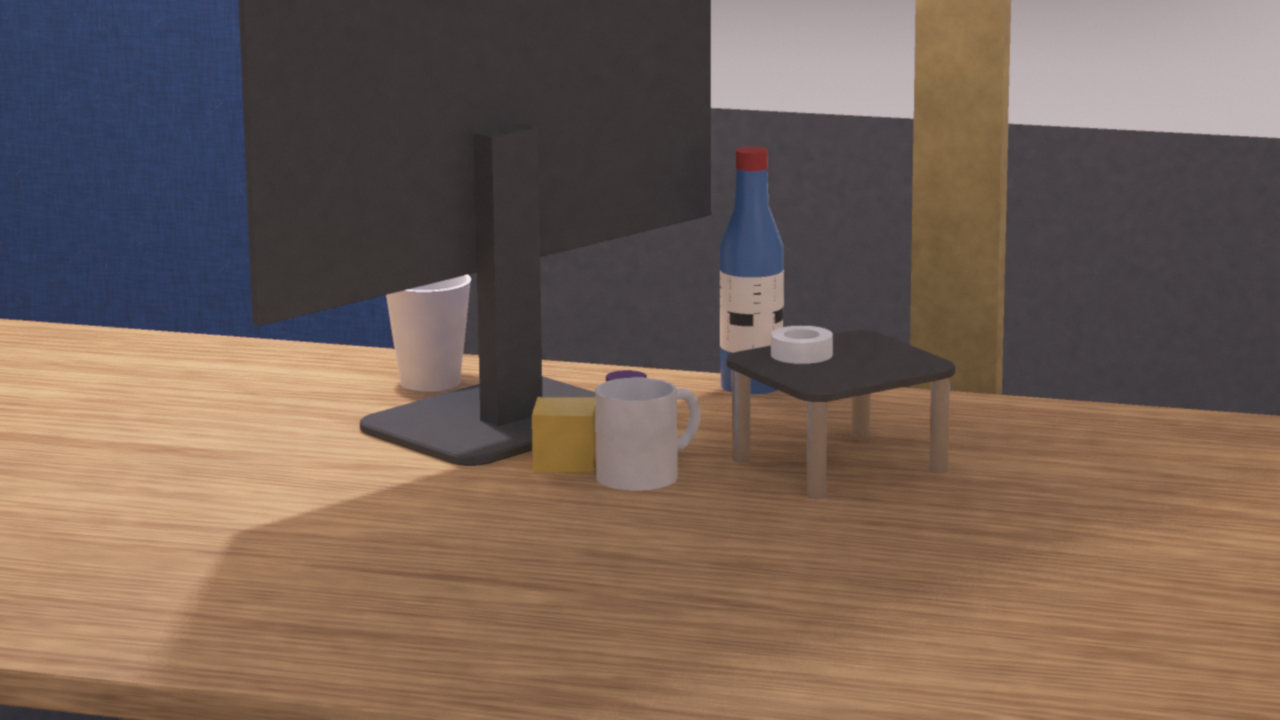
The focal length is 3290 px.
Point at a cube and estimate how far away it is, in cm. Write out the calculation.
Pixel: (564, 435)
Edges: (564, 397), (564, 472)
Size in pixels = 472 - 397 = 75 px
Physical size ≈ 6.8 cm
Distance = focal length * physical size / size in pixels = 3290 * 6.8 / 75 = 298.3 cm
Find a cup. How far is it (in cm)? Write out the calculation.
Pixel: (430, 333)
Edges: (394, 342), (464, 331)
Size in pixels = sqrt((464 - 394)^2 + (342 - 331)^2) = 71 px
Physical size ≈ 6.8 cm
Distance = focal length * physical size / size in pixels = 3290 * 6.8 / 71 = 315.1 cm
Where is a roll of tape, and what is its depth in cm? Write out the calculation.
Pixel: (801, 344)
Edges: (771, 345), (831, 345)
Size in pixels = 831 - 771 = 60 px
Physical size ≈ 5.3 cm
Distance = focal length * physical size / size in pixels = 3290 * 5.3 / 60 = 290.6 cm
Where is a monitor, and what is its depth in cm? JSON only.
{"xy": [465, 168], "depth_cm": 295.1}
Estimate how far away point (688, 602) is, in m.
2.597
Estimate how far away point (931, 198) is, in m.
4.507
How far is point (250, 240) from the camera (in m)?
2.804
